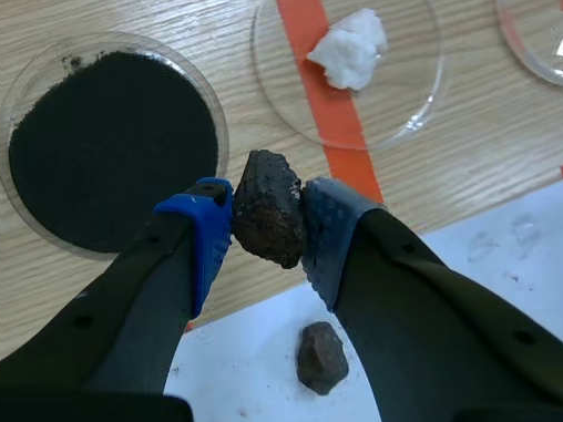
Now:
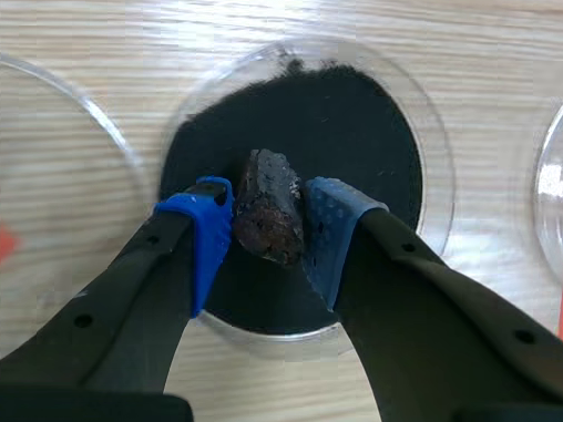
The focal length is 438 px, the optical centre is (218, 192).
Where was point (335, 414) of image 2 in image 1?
hidden
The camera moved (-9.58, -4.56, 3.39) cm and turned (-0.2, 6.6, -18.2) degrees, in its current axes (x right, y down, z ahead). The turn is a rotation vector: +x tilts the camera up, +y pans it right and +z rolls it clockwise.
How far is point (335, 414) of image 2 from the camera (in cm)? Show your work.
Match in image 1: hidden, so can't triangulate
Depth ≈ 15.3 cm
